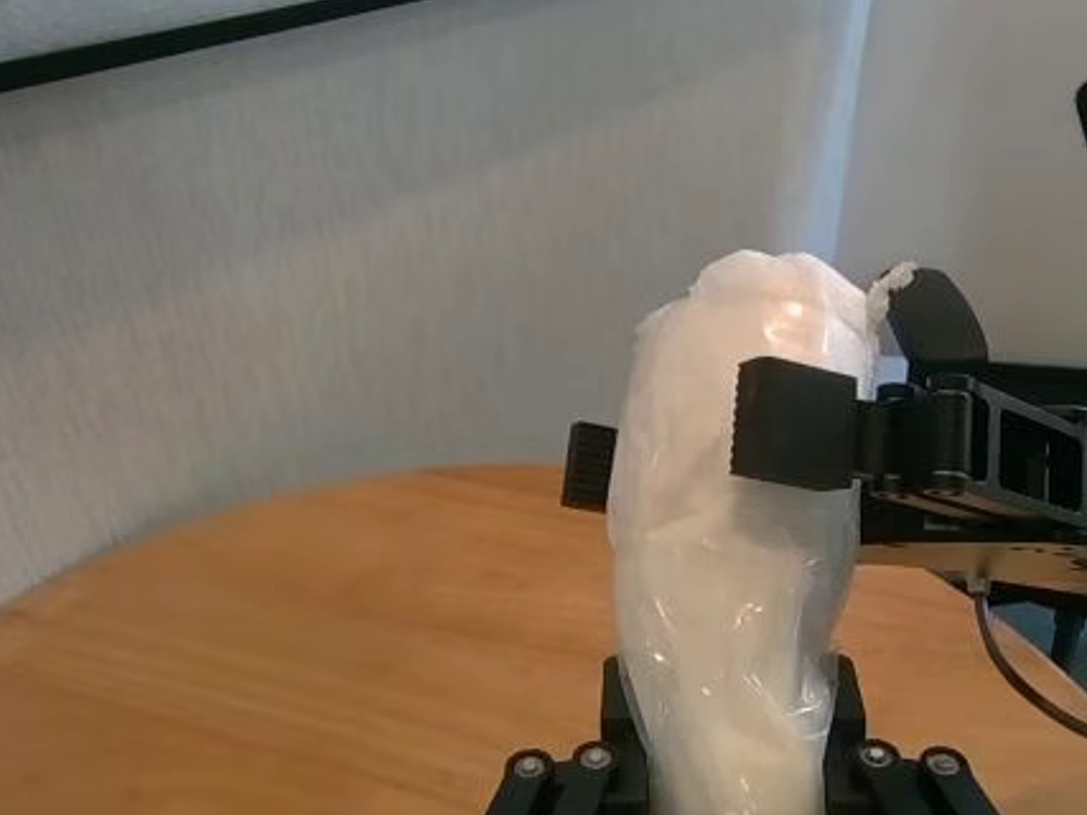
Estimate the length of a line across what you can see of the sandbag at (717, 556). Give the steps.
True size ≈ 3.9 cm
Edges: (611, 545), (851, 571)
Size in pixels = sqrt((851 - 611)^2 + (571 - 545)^2) = 241 px
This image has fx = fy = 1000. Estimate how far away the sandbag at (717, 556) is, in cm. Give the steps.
Depth = focal length * true size / size in pixels = 1000 * 3.9 / 241 = 16.2 cm
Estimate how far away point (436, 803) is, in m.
0.392
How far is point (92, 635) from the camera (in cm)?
47.3
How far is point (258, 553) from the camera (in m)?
0.521
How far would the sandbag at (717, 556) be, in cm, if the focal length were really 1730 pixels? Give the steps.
Depth = focal length * true size / size in pixels = 1730 * 3.9 / 241 = 28.0 cm
